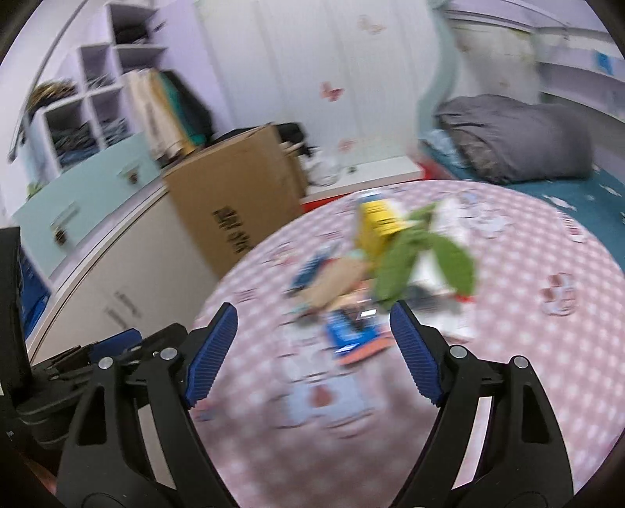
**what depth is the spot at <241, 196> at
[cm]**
Around 85.0 centimetres.

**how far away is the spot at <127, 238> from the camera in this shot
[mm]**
The depth is 644 millimetres.

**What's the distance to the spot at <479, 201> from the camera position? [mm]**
298 millimetres, roughly.

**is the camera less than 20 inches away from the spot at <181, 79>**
no

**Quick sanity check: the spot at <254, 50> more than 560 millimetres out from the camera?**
yes

